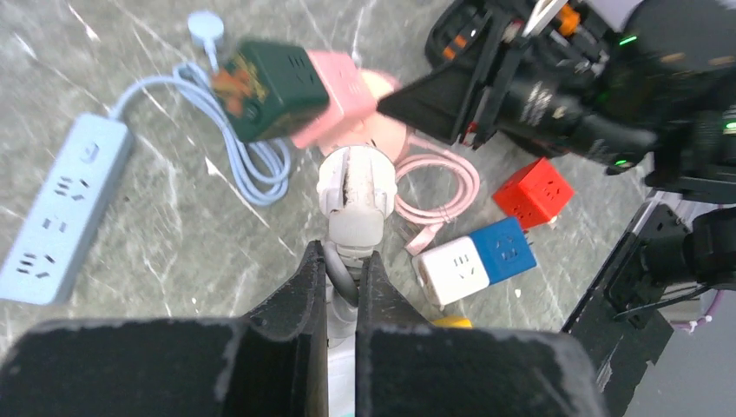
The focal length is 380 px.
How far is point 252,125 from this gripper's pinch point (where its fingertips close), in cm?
16.1

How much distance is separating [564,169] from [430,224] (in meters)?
0.25

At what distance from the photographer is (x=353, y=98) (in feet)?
1.00

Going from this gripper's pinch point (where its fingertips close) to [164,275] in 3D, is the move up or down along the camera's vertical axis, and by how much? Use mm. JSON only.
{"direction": "down", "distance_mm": 45}

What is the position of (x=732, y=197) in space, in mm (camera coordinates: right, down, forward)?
(246, -9, 250)

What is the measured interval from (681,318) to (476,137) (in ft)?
1.55

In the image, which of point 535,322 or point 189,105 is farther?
point 535,322

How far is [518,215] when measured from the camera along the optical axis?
468mm

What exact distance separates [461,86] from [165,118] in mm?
306

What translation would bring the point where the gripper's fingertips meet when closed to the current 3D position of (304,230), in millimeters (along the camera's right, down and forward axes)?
(-62, 4, 259)

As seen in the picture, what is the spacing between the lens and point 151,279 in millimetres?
354

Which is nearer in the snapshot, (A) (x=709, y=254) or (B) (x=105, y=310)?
(B) (x=105, y=310)

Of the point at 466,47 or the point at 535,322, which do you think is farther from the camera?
the point at 535,322

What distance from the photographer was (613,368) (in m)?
0.47

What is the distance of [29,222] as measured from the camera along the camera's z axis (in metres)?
0.31

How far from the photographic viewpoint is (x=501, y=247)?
0.40 meters

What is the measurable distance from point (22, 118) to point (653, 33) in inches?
20.14

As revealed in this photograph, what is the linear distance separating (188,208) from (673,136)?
0.41 m

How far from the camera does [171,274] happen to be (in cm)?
36.0

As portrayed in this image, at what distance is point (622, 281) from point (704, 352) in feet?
0.54

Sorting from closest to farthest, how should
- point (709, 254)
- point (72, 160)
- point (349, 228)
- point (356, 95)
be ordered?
1. point (349, 228)
2. point (356, 95)
3. point (72, 160)
4. point (709, 254)

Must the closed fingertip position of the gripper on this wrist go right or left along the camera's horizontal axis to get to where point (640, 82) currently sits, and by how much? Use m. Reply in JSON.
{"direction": "right", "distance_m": 0.163}

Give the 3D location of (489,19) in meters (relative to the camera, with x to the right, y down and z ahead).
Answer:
(0.087, -0.136, 0.264)

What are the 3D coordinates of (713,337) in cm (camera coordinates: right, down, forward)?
(49.4, 18.1, 53.0)

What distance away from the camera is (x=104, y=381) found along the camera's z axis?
3.1 centimetres

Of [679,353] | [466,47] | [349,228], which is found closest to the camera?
[349,228]

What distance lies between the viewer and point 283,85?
0.25 meters
